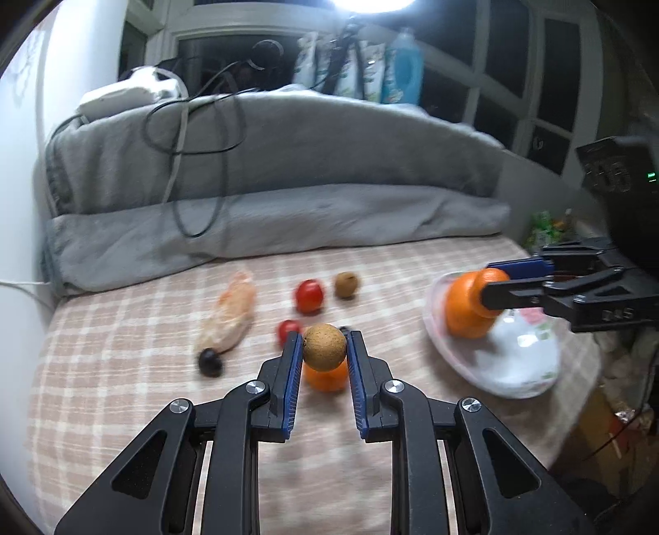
Of the checked cloth @ (x=124, y=349) and pixel (x=373, y=276), which lies nearer to the camera?
the checked cloth @ (x=124, y=349)
what is distance between the checked cloth @ (x=124, y=349) and the longan @ (x=324, y=346)
204 mm
Estimate depth: pixel (x=537, y=226).
604 mm
Estimate depth: the longan @ (x=324, y=346).
120 mm
what is distance of pixel (x=338, y=210) to the camera
325 mm
Find the depth of pixel (x=135, y=332).
196 mm
